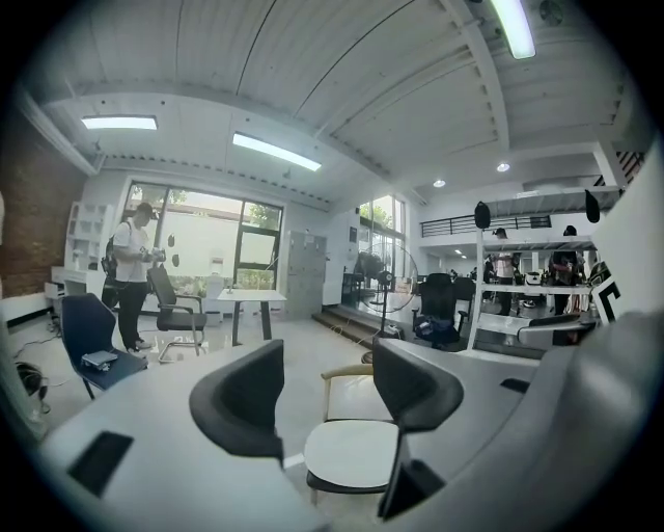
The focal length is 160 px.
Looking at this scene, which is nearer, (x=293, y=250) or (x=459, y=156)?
(x=459, y=156)

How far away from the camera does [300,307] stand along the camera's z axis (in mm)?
3447

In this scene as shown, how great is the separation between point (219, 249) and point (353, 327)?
9.722ft

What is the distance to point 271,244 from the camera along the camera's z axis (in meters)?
3.824

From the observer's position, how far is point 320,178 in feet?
10.099

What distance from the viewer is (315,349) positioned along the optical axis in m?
2.089

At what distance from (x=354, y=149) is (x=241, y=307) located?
350.3 cm

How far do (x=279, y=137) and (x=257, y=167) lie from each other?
1.010 m

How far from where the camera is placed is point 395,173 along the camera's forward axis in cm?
268.1

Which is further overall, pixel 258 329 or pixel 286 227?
pixel 286 227

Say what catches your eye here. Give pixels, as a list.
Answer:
- cushion [352,455]

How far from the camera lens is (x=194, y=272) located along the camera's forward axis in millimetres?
2759

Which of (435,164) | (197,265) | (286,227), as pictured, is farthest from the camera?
(286,227)

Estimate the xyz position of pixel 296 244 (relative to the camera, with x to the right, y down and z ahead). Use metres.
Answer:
(-0.746, -0.363, 3.368)

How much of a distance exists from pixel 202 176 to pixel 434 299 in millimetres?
4674

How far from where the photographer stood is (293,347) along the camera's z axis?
2084 millimetres

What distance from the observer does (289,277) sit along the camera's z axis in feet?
10.818

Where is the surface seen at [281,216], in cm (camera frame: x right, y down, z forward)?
(-126.1, -115.7, 389.2)
